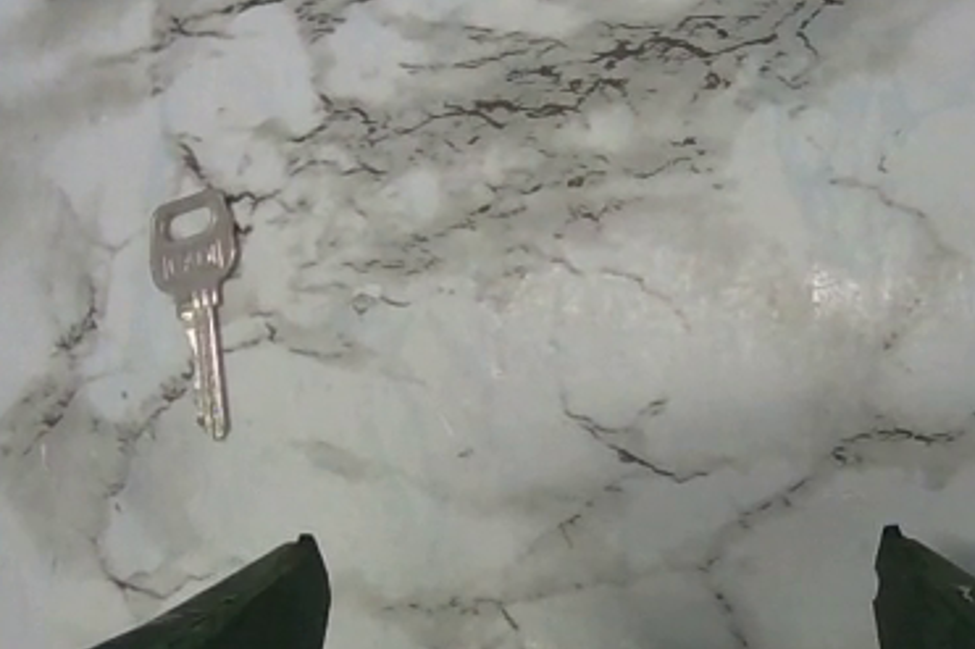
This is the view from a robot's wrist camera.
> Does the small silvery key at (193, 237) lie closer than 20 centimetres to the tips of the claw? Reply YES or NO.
YES
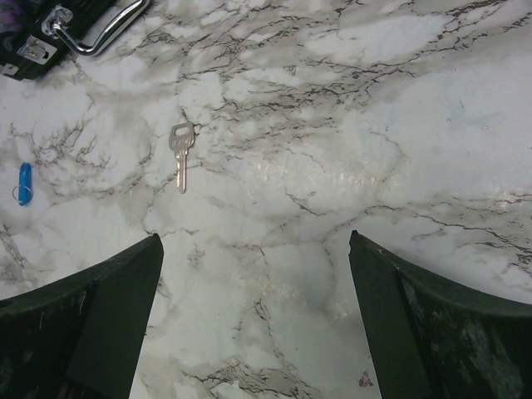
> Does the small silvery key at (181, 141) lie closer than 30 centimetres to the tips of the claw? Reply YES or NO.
YES
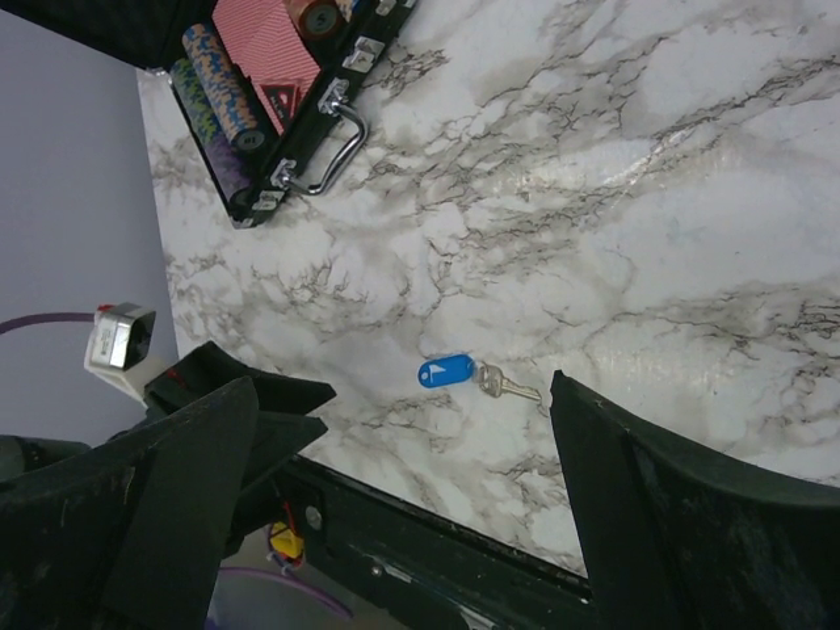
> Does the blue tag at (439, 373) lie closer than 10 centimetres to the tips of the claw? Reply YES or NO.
NO
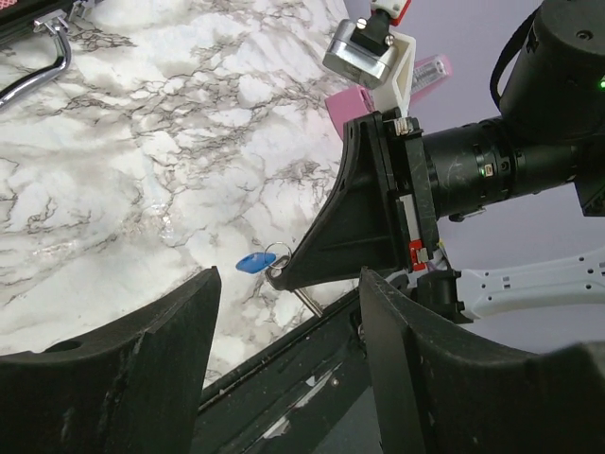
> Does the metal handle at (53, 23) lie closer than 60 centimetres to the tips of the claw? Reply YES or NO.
YES
